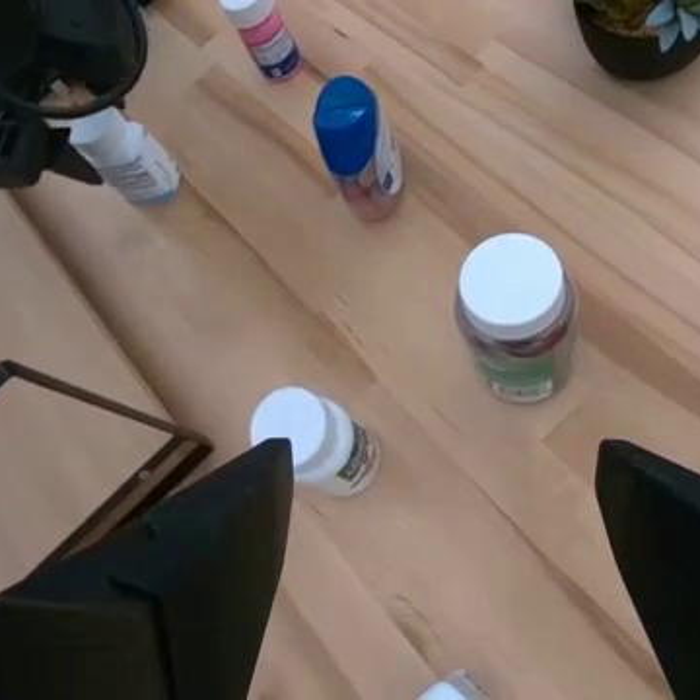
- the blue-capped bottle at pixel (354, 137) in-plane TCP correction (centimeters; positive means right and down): [-3, -5]
